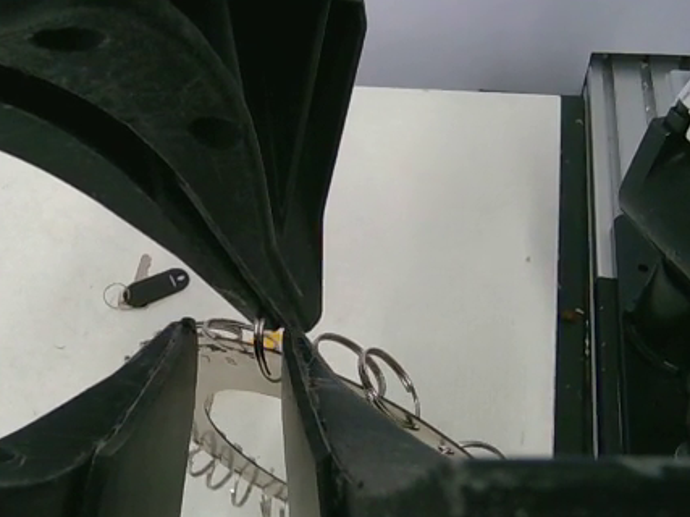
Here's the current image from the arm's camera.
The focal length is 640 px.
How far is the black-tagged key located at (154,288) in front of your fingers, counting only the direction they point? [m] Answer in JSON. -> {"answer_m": 0.193}
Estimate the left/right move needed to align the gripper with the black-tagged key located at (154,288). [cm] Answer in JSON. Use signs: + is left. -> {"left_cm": 7.1}
